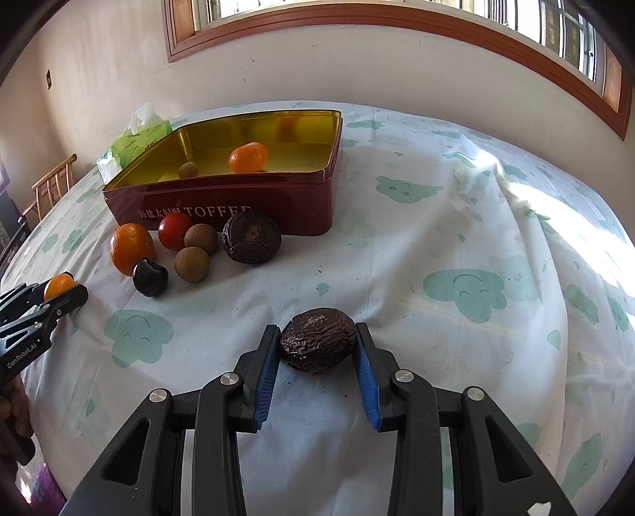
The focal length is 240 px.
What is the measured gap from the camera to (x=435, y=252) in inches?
6.37

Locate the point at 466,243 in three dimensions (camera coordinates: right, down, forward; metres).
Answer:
(0.121, -0.022, 0.170)

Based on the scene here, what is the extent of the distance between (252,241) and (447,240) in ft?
0.473

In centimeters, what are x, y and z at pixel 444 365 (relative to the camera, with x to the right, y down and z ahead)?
(6.9, 5.1, 11.2)

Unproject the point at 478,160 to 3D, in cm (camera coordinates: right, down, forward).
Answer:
(22.1, -15.0, 25.5)

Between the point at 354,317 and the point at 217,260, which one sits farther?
the point at 217,260

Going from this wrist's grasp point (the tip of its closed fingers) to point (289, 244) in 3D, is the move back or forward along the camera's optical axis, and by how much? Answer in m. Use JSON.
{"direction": "forward", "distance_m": 0.043}

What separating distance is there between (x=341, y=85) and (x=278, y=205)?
57.2 cm

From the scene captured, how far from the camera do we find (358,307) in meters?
0.136

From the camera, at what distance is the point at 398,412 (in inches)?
2.53

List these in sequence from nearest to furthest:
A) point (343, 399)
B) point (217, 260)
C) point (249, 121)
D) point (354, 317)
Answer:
1. point (343, 399)
2. point (354, 317)
3. point (217, 260)
4. point (249, 121)

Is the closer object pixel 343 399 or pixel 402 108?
pixel 343 399

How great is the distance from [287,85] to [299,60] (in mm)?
88

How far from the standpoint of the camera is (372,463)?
0.083m

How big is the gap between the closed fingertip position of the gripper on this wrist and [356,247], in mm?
70

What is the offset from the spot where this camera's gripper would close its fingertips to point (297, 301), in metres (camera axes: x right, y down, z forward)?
(-0.012, -0.018, 0.011)

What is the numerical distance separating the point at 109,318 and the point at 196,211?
112 mm

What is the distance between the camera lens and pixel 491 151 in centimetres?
30.8

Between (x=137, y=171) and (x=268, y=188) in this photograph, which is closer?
(x=268, y=188)

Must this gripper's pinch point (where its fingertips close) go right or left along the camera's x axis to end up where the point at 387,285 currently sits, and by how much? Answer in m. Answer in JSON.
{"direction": "right", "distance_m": 0.042}

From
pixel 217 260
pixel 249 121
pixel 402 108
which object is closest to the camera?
pixel 217 260

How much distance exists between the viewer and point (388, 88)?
473 mm

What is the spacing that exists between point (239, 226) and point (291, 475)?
14.4cm

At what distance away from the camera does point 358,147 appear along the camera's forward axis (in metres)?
0.282

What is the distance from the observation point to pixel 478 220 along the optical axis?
187 millimetres

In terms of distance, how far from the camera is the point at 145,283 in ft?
0.446

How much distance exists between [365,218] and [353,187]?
0.047m
